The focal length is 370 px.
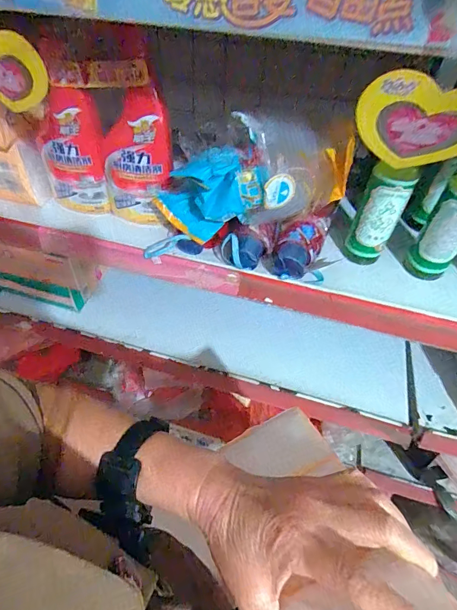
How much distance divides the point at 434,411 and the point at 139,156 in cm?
65.3

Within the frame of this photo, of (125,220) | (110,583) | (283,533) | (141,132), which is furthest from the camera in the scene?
(125,220)

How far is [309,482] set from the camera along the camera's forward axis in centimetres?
29.2

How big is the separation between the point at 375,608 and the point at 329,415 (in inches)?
19.54

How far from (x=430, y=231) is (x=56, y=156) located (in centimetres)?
47.4

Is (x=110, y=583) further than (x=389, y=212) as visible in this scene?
No

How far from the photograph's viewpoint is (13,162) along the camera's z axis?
472mm

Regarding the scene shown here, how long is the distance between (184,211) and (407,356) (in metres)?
0.548

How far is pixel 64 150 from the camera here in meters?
0.454

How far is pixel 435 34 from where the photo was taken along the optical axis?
0.237 meters

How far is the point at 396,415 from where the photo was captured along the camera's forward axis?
0.712 meters

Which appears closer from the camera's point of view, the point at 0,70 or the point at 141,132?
the point at 0,70

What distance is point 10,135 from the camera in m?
0.436

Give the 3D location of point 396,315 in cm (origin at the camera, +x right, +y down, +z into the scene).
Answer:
(19.5, 1.0, 45.5)

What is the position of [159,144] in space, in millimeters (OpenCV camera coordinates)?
(-85, -195, 432)

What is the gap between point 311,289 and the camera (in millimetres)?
463

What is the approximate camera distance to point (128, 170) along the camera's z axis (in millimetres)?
462

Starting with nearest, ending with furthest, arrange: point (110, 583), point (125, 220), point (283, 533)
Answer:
point (110, 583), point (283, 533), point (125, 220)

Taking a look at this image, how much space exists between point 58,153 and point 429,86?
0.415 m

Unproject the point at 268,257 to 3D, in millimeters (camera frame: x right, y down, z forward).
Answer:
(49, -64, 486)

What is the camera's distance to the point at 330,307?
0.471m

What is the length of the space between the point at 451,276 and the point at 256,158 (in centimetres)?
29.3

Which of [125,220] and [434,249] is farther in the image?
[125,220]
